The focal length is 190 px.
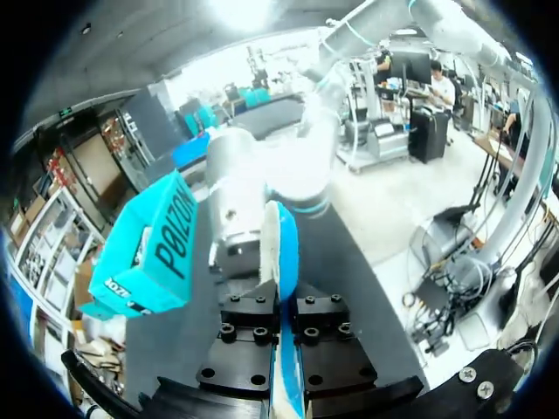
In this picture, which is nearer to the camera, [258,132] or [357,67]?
[258,132]

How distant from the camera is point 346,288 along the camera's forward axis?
296 mm

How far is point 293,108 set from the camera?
135.1cm

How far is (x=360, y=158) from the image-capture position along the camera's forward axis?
1.748m

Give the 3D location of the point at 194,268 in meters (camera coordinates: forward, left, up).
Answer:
(0.418, 0.231, -0.137)

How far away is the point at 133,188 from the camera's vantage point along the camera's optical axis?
268.5 centimetres

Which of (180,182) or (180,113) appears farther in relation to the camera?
(180,113)

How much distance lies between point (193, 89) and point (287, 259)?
5.226 meters

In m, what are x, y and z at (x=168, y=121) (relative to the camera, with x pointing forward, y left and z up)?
(1.197, 0.997, 0.793)

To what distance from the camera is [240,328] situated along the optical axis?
71 millimetres

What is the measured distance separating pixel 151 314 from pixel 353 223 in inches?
51.36

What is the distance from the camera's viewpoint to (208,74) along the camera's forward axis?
333.1 cm

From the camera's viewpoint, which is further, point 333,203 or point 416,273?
point 333,203

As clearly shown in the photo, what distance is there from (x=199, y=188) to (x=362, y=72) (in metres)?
2.016

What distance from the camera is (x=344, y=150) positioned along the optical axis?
193.8 centimetres

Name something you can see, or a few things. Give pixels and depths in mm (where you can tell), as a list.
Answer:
- shoebox [149,249]: 294 mm
- insole [281,249]

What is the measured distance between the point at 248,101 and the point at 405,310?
111.97 inches

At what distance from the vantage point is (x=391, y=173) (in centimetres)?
157.8
